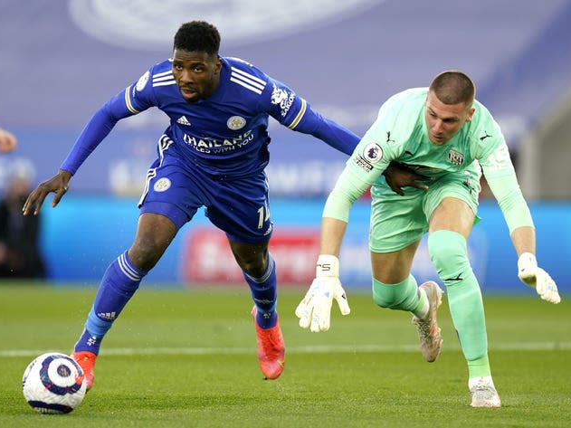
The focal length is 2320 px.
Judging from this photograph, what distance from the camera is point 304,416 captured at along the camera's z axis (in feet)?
41.3

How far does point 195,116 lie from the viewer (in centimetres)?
1503

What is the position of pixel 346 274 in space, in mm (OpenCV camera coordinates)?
(974, 974, 37344)

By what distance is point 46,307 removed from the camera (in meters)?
31.3

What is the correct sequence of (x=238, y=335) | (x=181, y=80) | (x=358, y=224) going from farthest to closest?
(x=358, y=224) > (x=238, y=335) > (x=181, y=80)

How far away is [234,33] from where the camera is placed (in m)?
51.8

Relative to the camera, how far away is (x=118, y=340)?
2344 cm

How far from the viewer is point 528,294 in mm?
37909

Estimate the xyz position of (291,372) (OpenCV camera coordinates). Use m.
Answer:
(0.05, 1.23, 18.06)

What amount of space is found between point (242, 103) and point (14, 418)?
3.46 meters

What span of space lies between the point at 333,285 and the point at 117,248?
2641cm

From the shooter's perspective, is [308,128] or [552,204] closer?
[308,128]

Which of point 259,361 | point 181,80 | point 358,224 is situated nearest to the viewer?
point 181,80

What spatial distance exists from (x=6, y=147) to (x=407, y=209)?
3.39 metres

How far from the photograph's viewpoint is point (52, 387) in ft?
41.6

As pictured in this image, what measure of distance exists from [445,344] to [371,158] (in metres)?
9.72

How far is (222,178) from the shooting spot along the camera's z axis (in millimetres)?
15773

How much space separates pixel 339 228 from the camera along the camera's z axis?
1319cm

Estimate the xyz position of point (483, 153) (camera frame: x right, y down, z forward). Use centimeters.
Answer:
(118, -36, 1388)

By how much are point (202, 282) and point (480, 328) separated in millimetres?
24434

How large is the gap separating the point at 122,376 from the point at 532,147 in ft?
96.1

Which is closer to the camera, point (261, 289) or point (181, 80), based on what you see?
point (181, 80)
